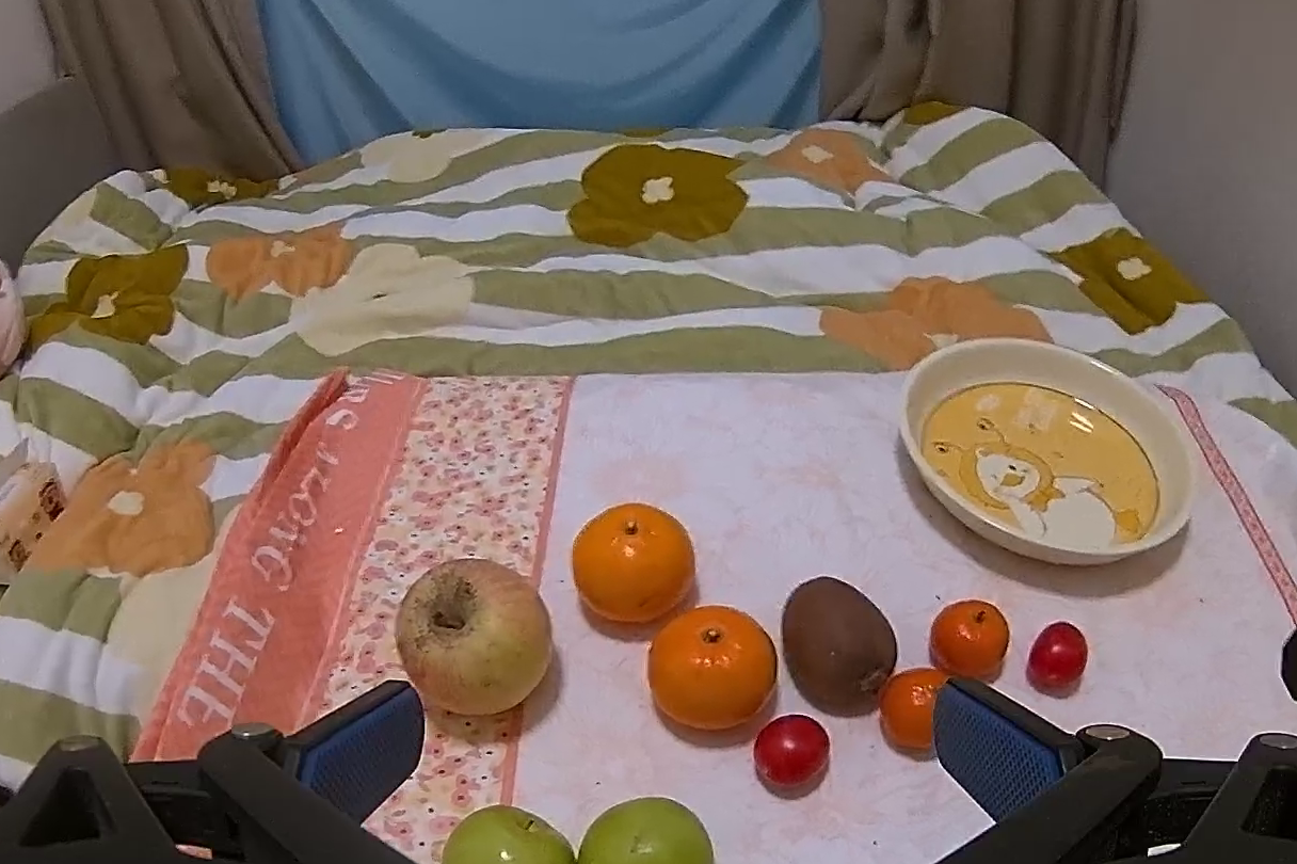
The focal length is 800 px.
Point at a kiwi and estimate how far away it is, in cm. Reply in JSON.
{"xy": [837, 639], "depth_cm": 35.4}
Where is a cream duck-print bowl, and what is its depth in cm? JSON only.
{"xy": [1056, 456], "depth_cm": 47.2}
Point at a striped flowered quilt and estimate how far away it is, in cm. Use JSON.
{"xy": [191, 306], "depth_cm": 95.5}
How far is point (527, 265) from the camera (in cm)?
102.2
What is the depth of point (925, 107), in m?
1.249
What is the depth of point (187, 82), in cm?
121.7
